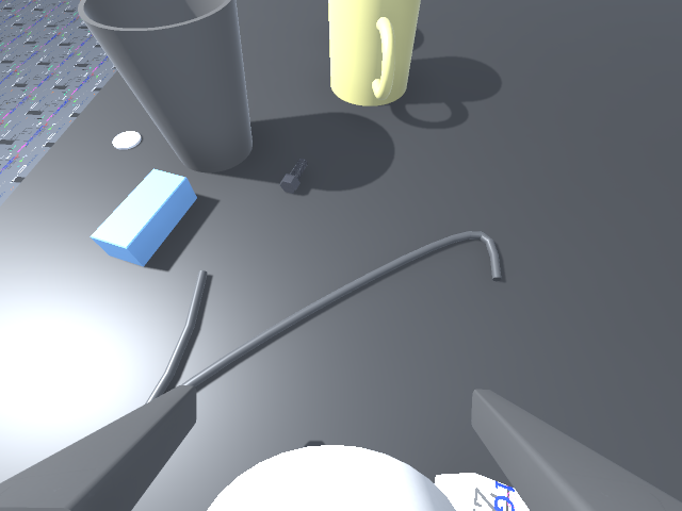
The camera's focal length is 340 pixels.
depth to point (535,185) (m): 0.26
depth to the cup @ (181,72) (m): 0.20
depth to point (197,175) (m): 0.27
